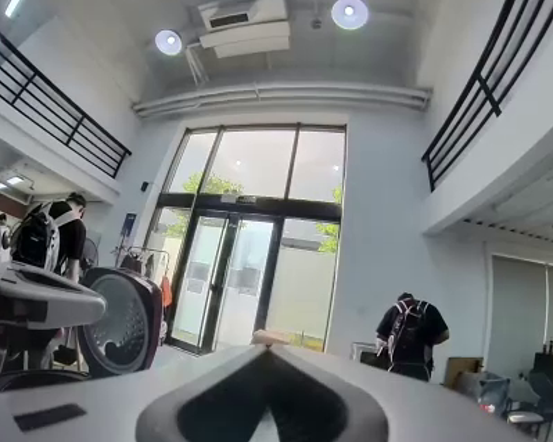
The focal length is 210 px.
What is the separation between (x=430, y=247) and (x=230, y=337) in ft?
10.417

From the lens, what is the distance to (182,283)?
325.0 cm

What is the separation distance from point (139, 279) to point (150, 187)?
13.486 feet

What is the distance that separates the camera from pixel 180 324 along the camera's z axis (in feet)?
9.777

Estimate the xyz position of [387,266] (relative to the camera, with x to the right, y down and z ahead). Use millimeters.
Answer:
(1475, 582, 2544)

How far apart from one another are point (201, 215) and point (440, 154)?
3.956 m

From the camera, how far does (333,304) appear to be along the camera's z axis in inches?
99.37

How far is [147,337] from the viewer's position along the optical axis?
1.116ft

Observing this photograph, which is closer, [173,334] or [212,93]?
[173,334]

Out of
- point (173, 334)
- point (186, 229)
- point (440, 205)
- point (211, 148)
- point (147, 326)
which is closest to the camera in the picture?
point (147, 326)

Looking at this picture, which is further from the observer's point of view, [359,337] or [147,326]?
[359,337]

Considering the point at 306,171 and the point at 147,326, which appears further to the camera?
the point at 306,171

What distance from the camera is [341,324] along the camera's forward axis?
239.2 centimetres

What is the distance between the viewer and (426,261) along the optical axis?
2.448 metres

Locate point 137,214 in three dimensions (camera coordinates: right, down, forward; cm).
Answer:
(-265.4, -18.4, 359.6)

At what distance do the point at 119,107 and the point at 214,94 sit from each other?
7.254 feet

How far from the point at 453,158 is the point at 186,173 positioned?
4529 millimetres

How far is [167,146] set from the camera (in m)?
4.121

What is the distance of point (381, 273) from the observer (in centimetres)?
252.7

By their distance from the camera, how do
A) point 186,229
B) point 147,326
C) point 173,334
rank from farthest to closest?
point 186,229
point 173,334
point 147,326

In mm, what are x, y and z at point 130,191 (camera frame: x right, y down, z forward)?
(-3017, -669, 3854)

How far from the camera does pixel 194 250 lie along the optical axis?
135.21 inches

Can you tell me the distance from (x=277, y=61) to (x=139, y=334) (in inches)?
201.47
